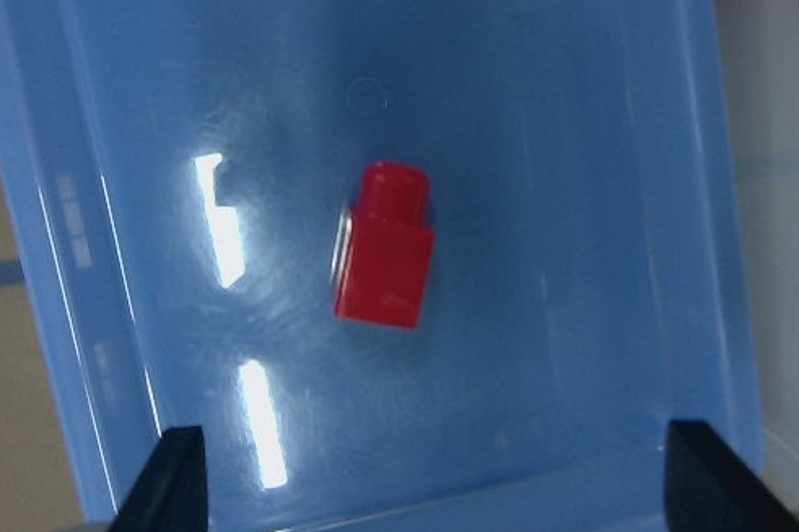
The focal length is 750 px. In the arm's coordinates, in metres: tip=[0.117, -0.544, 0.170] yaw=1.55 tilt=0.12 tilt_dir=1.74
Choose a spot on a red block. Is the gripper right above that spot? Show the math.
Red block: pixel (384, 267)
Spot straight below the gripper: (371, 297)
Error right in the picture ≈ 0.006 m
Error up in the picture ≈ 0.011 m
Picture right, in the arm's axes = (cos(yaw), sin(yaw)) = (cos(1.55), sin(1.55)) = (0.021, 1.000)
Picture up, in the arm's axes = (-sin(yaw), cos(yaw)) = (-1.000, 0.021)
Move = error right * picture right + error up * picture up = 0.006 * (0.021, 1.000) + 0.011 * (-1.000, 0.021) = (-0.011, 0.006) m
New position = tip + move = (0.117, -0.544) + (-0.011, 0.006) = (0.106, -0.538) m
Length of the move = sqrt((-0.011)^2 + 0.006^2) = 0.013 m
Lined up (within 0.02 m)? 0.013 < 0.02, so yes
